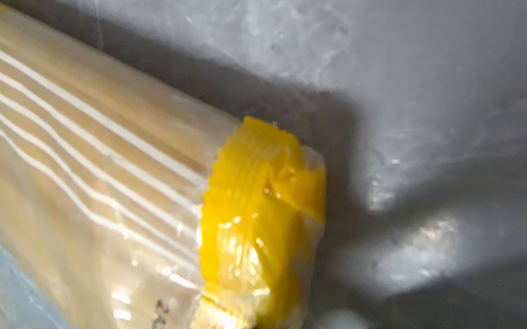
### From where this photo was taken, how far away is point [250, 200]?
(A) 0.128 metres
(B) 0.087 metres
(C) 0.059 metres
B

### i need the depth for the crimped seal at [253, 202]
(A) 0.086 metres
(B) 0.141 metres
A

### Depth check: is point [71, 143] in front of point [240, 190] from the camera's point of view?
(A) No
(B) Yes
A

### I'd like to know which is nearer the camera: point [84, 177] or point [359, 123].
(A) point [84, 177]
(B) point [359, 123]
B

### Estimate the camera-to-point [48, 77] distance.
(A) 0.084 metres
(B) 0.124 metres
B

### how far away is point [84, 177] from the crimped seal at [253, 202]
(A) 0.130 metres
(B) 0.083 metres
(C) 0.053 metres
C

